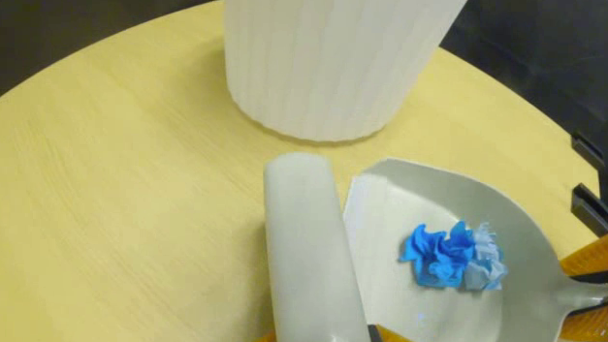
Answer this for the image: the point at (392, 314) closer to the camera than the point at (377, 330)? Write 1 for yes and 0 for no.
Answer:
0
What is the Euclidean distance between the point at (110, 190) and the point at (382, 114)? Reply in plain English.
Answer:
Going straight from the point at (110, 190) to the point at (382, 114) covers 26.0cm.
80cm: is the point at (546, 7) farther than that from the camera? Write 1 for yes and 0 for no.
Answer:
0
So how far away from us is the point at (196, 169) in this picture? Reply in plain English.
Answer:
Along the camera's viewing axis, the point at (196, 169) is 26.7cm out.
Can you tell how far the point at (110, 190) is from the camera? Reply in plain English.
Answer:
The distance between the lens and the point at (110, 190) is 23.7cm.
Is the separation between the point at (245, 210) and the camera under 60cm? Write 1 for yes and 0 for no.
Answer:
1
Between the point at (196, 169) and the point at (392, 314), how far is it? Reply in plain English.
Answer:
The direct distance between the point at (392, 314) and the point at (196, 169) works out to 21.4cm.
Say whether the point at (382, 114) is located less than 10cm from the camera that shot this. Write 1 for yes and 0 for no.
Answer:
0
